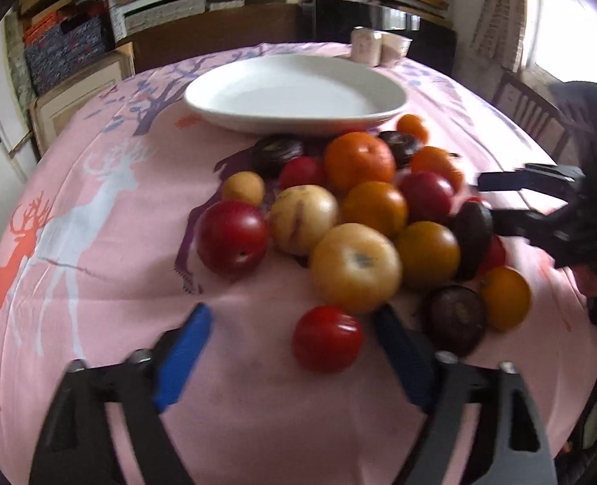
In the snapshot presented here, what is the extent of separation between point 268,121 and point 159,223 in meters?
0.11

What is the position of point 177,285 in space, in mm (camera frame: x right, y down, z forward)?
(-67, 24, 124)

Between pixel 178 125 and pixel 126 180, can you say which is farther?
pixel 178 125

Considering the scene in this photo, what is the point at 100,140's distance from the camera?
22.4cm

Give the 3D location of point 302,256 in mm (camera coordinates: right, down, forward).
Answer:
(2, 7, 133)

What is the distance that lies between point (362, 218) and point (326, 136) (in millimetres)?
108

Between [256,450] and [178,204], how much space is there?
15.9cm

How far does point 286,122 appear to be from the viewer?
16.4 centimetres

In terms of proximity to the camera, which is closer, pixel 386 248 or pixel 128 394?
pixel 128 394

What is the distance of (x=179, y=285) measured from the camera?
0.408 feet

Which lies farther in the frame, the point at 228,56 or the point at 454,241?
the point at 228,56

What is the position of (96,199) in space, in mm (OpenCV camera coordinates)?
(-180, -39, 162)

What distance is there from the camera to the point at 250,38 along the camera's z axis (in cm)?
83.7

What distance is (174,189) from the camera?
170 millimetres

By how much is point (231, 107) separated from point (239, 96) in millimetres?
36

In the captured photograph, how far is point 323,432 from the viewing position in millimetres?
84

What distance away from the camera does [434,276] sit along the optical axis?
0.11m

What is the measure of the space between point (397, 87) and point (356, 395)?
313 millimetres

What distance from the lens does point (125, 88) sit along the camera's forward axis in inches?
14.17

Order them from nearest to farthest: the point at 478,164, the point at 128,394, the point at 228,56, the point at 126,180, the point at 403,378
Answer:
the point at 128,394
the point at 403,378
the point at 126,180
the point at 478,164
the point at 228,56

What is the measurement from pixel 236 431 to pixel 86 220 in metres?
0.19

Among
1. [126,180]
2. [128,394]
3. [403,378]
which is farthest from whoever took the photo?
[126,180]

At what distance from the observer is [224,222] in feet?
0.36
